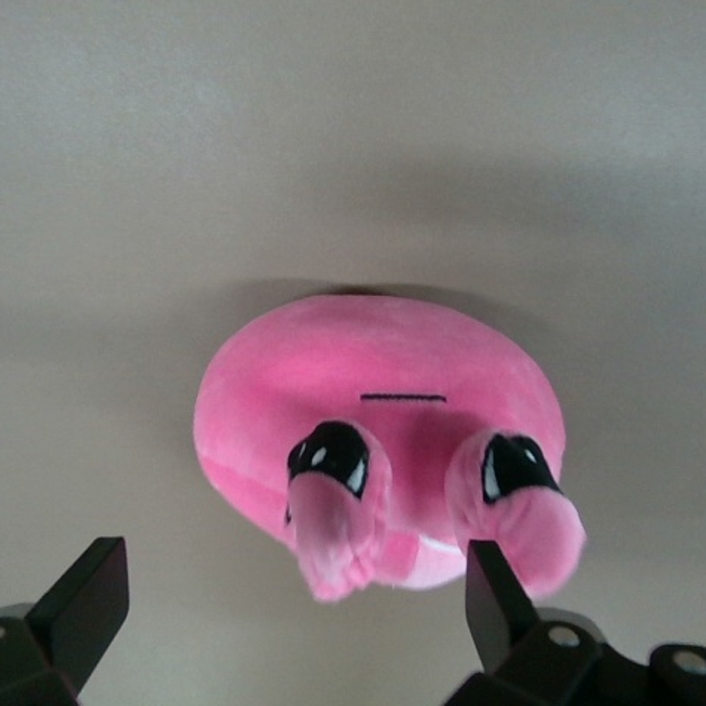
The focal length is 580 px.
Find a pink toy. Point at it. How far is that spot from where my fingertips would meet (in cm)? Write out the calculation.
Where the fingertips would meet: pixel (296, 573), depth ≈ 16.4 cm
Pink toy: pixel (412, 427), depth ≈ 22.8 cm
Forward = object depth - fingertip depth = 22.8 - 16.4 = 6.4 cm
Right of the fingertips ≈ 4.2 cm
Down from the fingertips ≈ -3.4 cm
Distance = sqrt(forward^2 + right^2 + down^2) = sqrt(6.4^2 + 4.2^2 + (-3.4)^2) = 8.4 cm
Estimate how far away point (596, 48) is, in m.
0.299
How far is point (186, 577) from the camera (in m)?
0.414
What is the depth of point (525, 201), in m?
0.326
